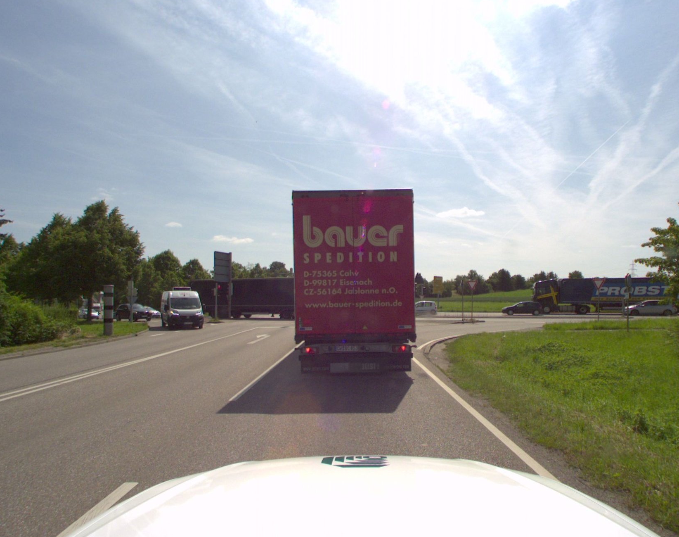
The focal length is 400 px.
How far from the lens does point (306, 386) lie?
745cm

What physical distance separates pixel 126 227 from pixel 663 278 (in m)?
35.6

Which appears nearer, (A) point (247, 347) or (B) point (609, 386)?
(B) point (609, 386)

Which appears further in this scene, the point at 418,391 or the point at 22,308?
the point at 22,308

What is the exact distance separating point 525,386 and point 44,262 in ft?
121

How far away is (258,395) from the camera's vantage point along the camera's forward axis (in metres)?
6.76

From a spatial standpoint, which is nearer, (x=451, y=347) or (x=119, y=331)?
(x=451, y=347)

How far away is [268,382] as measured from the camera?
25.8 feet

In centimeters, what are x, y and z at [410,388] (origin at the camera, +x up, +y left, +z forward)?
(-220, -132, 724)

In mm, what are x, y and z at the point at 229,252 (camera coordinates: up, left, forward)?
(1430, 10620, 39136)

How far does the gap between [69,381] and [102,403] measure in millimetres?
2678

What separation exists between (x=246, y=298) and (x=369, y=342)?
31.3m

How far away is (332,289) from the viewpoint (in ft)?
28.3

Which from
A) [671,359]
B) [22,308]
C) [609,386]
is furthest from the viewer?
[22,308]

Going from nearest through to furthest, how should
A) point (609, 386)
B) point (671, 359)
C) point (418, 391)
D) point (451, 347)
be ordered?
point (418, 391) < point (609, 386) < point (671, 359) < point (451, 347)

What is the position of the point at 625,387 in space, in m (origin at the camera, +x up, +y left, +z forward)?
(-2.38, -5.78, 7.80)

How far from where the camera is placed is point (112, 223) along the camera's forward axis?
112ft

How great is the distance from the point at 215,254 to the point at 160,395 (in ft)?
106

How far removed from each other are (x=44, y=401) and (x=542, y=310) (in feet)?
145

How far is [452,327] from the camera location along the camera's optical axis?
24822 mm

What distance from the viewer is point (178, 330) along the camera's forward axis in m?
24.3

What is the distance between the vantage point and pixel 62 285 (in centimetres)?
3099

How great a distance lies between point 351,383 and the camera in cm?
748
